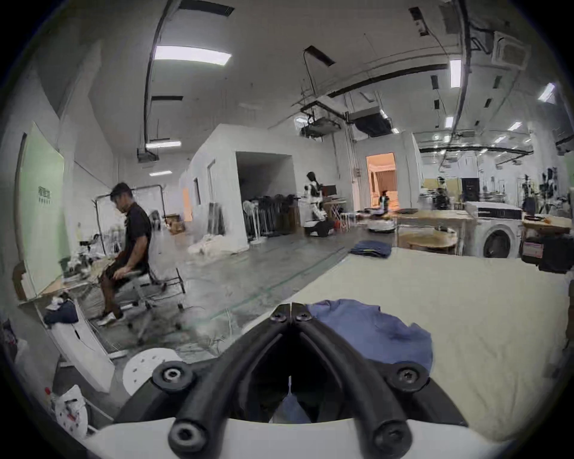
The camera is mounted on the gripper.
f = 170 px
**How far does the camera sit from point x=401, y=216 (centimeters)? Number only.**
151.1

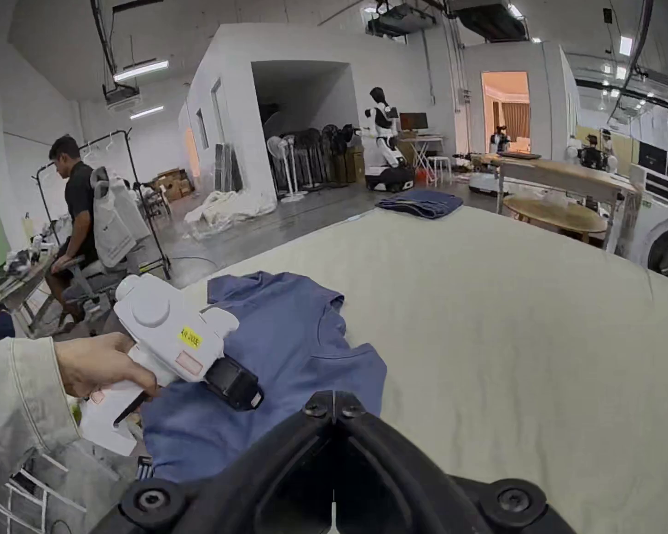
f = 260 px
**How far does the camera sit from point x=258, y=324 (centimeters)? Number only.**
45.8

